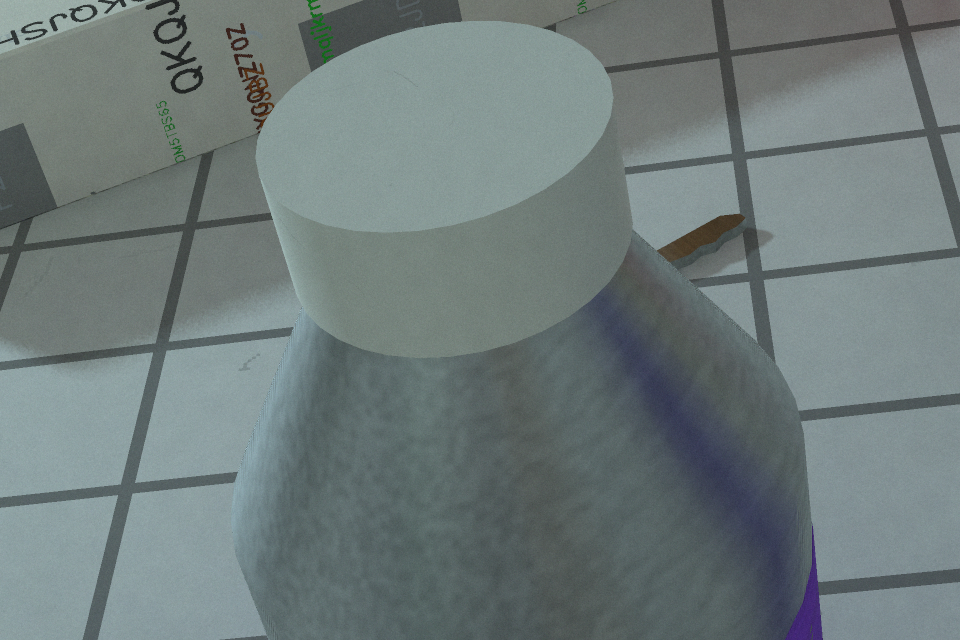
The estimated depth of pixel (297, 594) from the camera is 16.3 centimetres.
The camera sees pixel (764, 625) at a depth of 16.5 centimetres.
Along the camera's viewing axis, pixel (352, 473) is 15.6 centimetres out.
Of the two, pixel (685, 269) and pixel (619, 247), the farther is pixel (685, 269).
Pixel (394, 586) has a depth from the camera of 15.6 centimetres.
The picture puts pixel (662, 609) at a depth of 15.5 centimetres.
